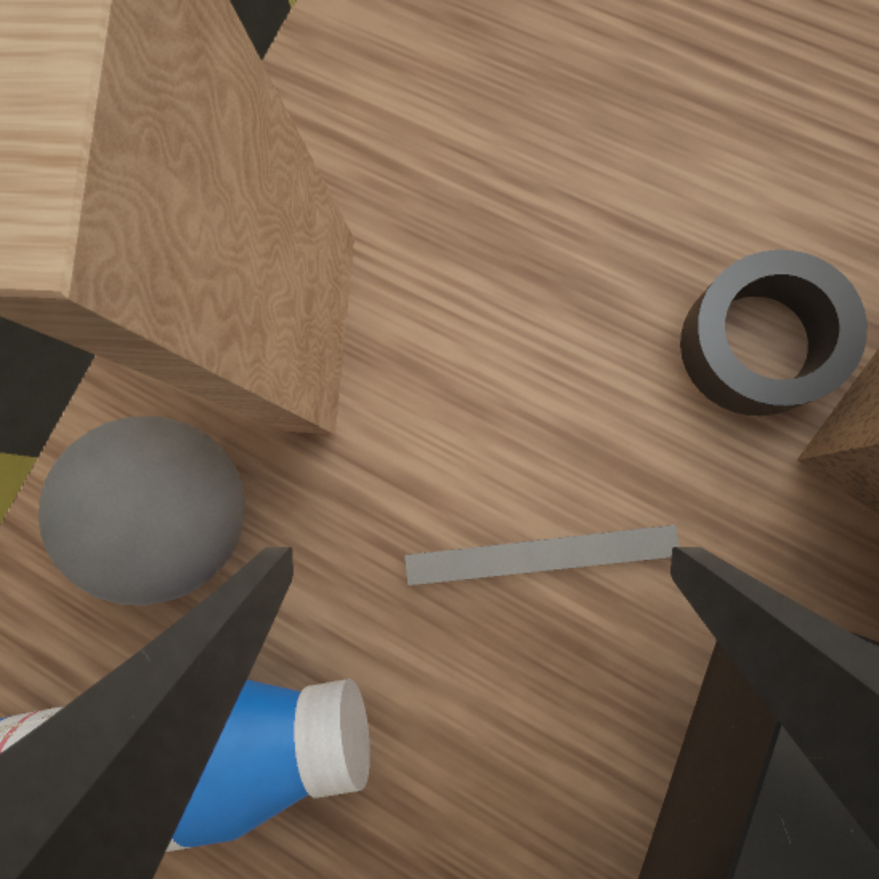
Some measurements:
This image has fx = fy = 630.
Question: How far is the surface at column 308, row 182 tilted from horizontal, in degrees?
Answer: 90

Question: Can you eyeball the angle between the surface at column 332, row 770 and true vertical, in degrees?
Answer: 71

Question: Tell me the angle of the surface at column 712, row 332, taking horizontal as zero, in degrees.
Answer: 0

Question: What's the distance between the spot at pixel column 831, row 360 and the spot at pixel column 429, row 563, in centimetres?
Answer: 13

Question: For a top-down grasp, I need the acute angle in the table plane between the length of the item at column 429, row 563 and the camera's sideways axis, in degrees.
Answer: 7

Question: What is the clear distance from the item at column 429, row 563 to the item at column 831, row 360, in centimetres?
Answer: 4

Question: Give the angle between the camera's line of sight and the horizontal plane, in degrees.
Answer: 81

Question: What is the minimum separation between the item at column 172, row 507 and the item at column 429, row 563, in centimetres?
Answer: 5

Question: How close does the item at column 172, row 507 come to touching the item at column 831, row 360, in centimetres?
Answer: 15

